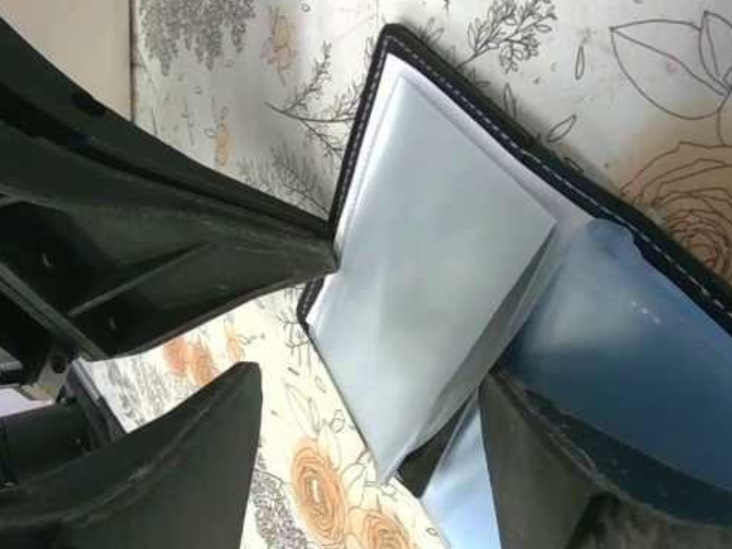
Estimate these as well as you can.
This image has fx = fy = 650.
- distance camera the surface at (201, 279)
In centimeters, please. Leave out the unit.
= 19.7
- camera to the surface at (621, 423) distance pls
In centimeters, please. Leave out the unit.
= 12.1
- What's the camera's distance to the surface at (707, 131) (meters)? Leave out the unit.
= 0.108
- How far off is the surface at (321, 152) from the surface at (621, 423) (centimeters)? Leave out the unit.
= 12.4
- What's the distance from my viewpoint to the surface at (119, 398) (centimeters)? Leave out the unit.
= 46.9
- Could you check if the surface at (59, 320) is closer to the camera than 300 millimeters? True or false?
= true
